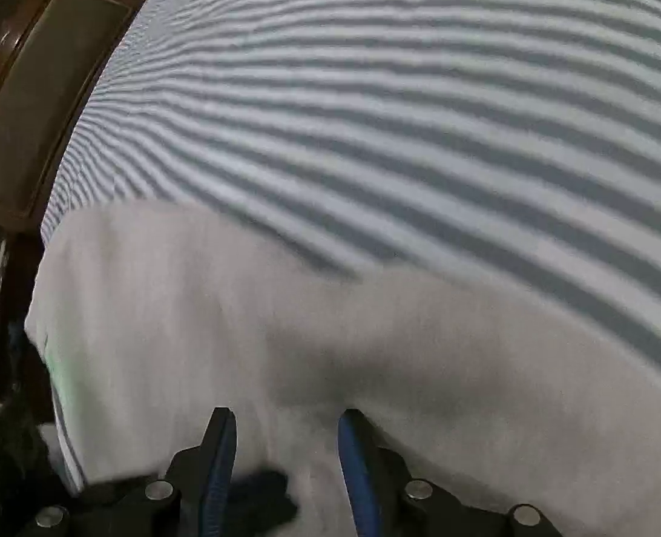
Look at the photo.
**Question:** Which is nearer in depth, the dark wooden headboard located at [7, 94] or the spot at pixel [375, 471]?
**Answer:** the spot at pixel [375, 471]

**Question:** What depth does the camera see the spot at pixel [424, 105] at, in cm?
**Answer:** approx. 13.6 cm

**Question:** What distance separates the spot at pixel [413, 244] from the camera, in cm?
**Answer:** approx. 12.3 cm

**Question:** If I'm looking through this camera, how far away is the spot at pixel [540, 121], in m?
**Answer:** approx. 0.105 m

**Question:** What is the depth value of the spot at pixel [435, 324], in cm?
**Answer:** approx. 10.6 cm

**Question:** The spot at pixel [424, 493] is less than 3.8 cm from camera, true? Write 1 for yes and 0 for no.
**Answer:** 0

